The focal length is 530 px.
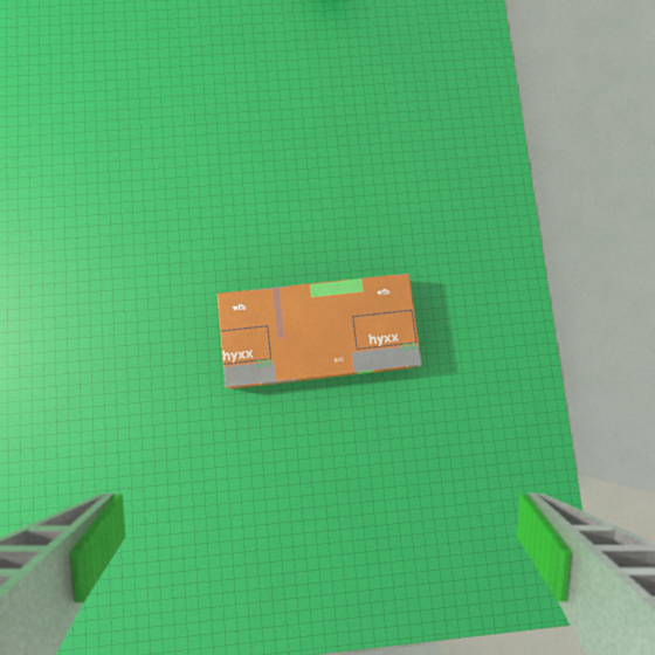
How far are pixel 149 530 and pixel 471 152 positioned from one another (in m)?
0.375

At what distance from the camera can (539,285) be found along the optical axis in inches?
16.30

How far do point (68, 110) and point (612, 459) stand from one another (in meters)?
0.956

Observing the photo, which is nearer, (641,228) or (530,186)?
(530,186)

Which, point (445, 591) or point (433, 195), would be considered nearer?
point (445, 591)

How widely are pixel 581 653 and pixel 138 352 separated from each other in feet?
3.452

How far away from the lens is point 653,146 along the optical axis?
2.504 feet

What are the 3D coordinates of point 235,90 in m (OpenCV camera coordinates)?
(-0.074, -0.190, 0.428)

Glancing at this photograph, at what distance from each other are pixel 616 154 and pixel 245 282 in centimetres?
72.5

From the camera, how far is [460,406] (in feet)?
1.306

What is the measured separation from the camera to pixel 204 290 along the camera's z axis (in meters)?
0.403

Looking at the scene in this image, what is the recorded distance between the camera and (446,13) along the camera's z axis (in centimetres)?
44.6

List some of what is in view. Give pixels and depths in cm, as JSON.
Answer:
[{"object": "box", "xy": [317, 331], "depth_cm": 37.8}]

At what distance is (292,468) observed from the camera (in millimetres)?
387

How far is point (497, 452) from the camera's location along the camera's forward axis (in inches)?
15.52

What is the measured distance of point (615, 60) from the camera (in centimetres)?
83.1

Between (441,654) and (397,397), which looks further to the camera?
(441,654)

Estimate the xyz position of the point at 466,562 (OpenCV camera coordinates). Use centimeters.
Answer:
(9.9, 16.7, 38.2)
